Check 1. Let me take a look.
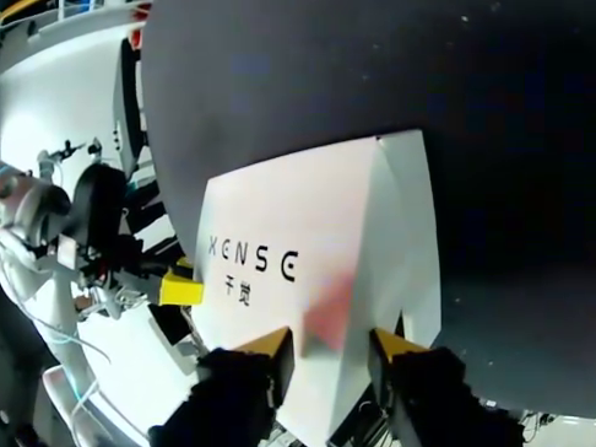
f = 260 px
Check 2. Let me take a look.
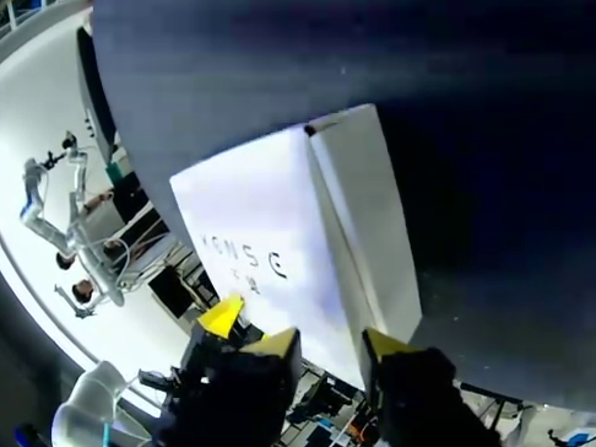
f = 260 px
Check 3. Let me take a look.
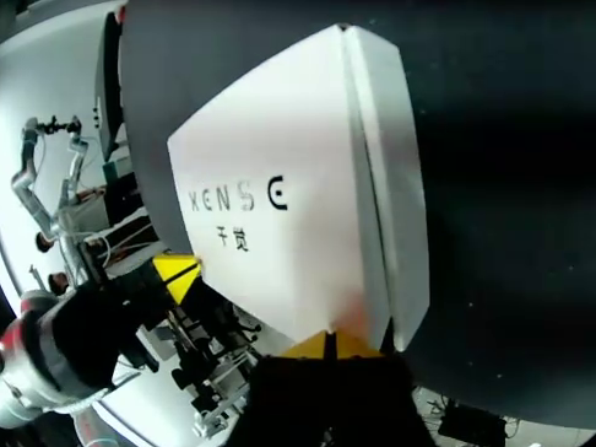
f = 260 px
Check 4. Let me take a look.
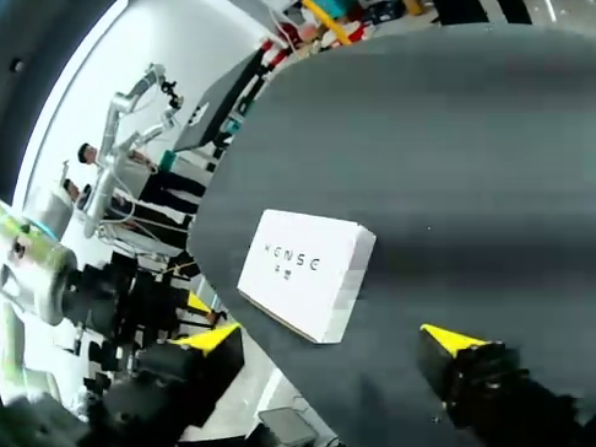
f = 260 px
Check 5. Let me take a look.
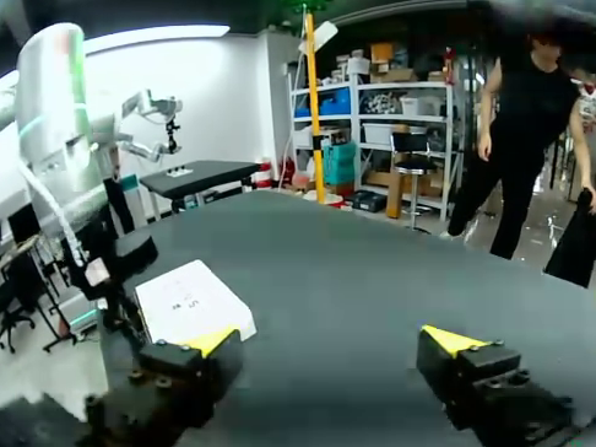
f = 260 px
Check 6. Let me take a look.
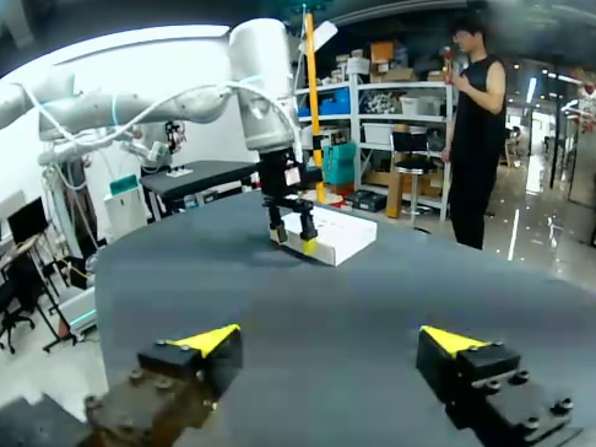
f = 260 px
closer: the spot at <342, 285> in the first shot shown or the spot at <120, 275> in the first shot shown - the spot at <342, 285> in the first shot shown
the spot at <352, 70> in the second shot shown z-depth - 3.7in
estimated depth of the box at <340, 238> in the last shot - 19.5in
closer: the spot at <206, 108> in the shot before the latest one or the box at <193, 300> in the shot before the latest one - the box at <193, 300> in the shot before the latest one
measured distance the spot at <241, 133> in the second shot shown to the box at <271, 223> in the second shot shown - 3.6in
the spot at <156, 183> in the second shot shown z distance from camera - 18.5in
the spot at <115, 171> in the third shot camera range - 83.0in
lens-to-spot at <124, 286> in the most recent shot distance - 18.8in
